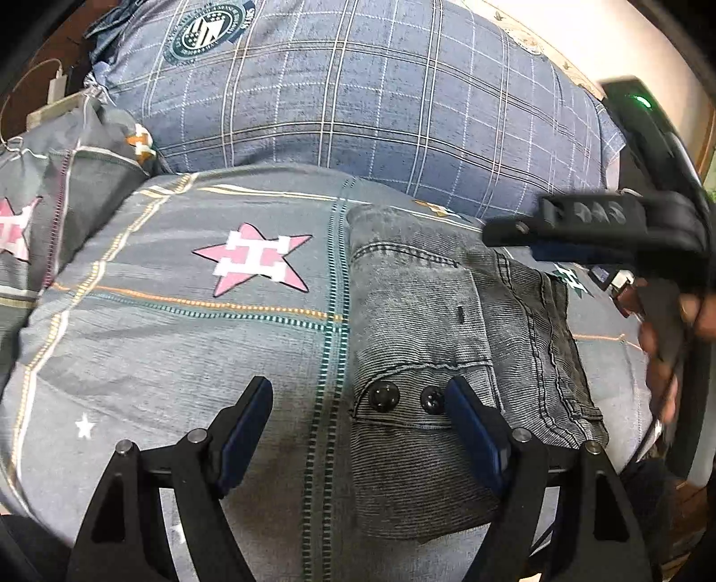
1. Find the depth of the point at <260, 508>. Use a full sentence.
The estimated depth of the point at <260, 508> from the camera is 10.3 cm.
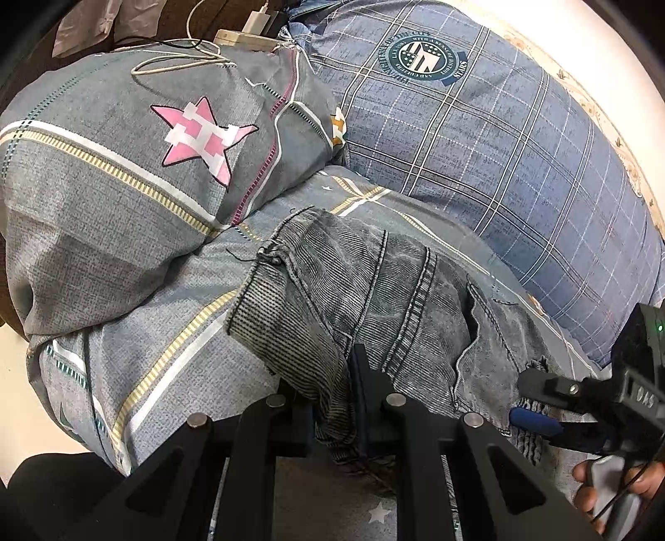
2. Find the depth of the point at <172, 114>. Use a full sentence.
The estimated depth of the point at <172, 114> from the camera is 13.8 cm.
